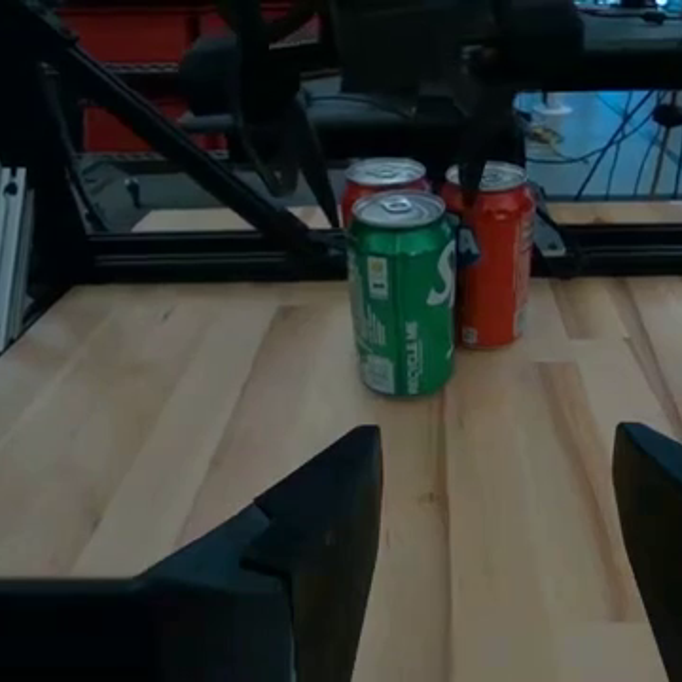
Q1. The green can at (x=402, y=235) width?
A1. 2.4in

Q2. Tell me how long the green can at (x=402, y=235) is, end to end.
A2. 4.9in

